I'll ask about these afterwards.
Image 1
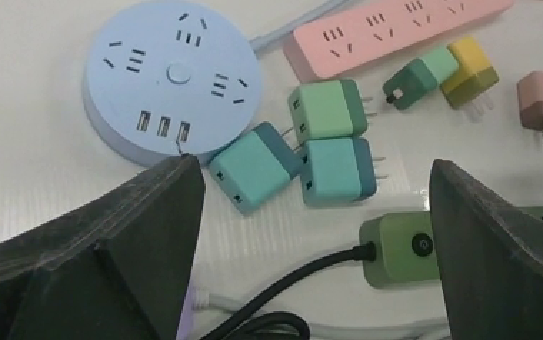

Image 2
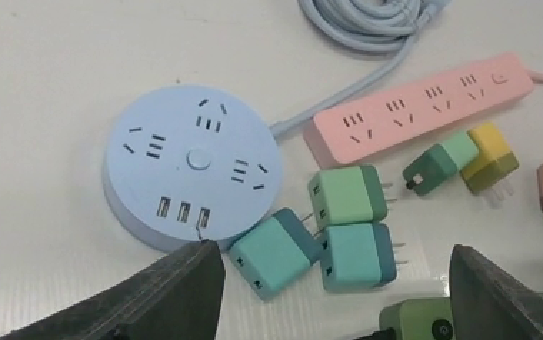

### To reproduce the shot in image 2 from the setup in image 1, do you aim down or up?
up

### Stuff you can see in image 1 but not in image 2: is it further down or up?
down

